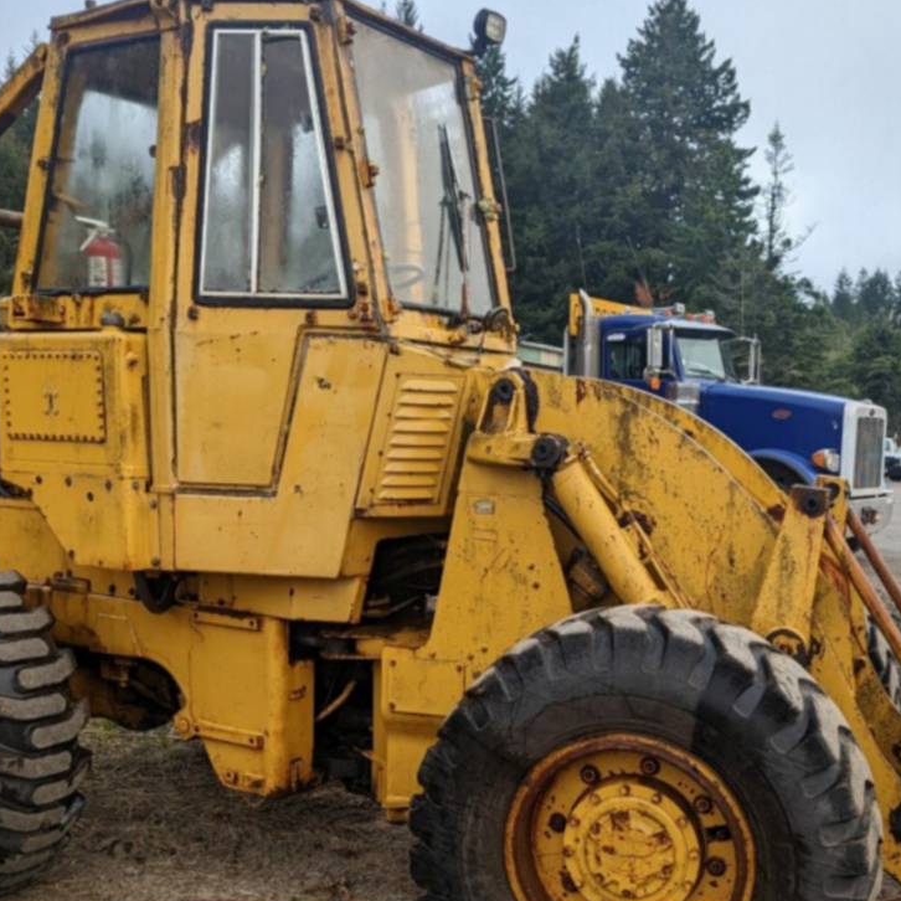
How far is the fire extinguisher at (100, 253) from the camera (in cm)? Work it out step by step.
Edge pixels: (96, 218), (106, 290)
Actual span ≈ 24.4 cm
Span in the image = √((106 - 96)² + (290 - 218)²) = 73 px
Focal length ≈ 1250 px
Distance from the camera = focal length · actual span / span in the image = 1250 · 24.4 / 73 = 417.8 cm
